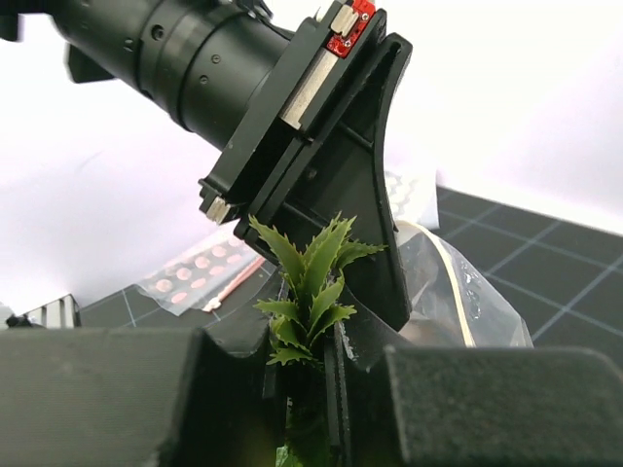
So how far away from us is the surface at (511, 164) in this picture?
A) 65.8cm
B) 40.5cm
A
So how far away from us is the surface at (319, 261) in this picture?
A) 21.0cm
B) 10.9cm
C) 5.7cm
B
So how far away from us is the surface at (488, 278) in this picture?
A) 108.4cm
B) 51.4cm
B
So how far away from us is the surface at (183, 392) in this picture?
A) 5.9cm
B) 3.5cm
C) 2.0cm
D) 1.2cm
B
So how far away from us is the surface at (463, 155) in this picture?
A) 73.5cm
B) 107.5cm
A
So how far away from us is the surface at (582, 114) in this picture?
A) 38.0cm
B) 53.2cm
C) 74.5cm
B
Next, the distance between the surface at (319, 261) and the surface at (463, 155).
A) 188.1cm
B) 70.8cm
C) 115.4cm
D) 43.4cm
B
